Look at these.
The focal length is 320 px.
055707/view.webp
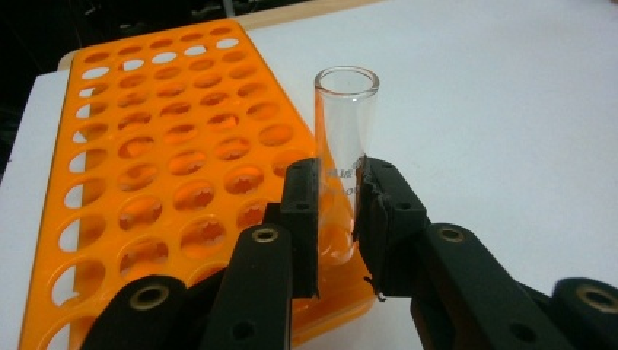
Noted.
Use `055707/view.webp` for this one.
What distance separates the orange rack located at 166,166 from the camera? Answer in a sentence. The camera is separated from the orange rack located at 166,166 by 15.0 cm.
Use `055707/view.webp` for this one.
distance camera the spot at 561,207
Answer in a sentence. The z-distance from the camera to the spot at 561,207 is 18.2 cm.
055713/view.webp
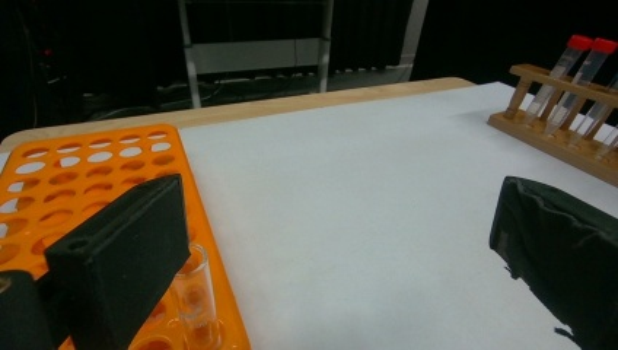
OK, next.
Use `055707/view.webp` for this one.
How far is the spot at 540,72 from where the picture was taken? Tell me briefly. The depth of the spot at 540,72 is 27.4 cm.
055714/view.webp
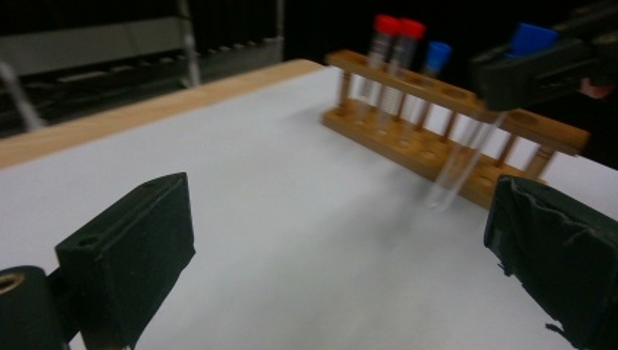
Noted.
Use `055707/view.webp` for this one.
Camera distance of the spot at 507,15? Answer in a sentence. The spot at 507,15 has a depth from the camera of 35.1 cm.
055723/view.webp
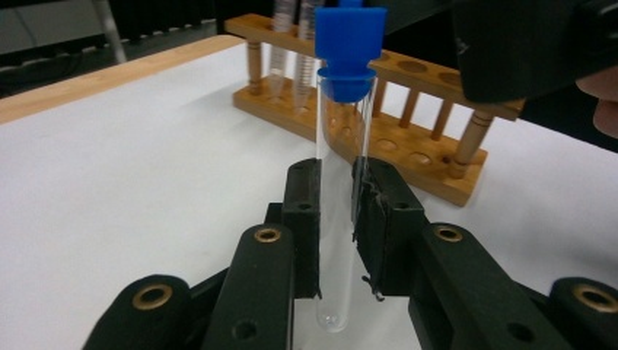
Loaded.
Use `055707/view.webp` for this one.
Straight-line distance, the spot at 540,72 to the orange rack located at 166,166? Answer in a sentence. The spot at 540,72 and the orange rack located at 166,166 sit about 30.9 cm from each other.
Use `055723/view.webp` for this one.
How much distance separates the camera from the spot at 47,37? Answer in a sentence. The estimated depth of the spot at 47,37 from the camera is 132.2 cm.
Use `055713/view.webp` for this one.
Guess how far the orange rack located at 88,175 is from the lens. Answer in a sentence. The scene depth at the orange rack located at 88,175 is 23.6 cm.
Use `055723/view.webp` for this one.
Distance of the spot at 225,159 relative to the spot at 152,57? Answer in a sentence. The segment joining the spot at 152,57 and the spot at 225,159 has a length of 29.3 cm.
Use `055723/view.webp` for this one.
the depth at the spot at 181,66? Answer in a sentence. From where the picture was taken, the spot at 181,66 is about 39.7 cm away.
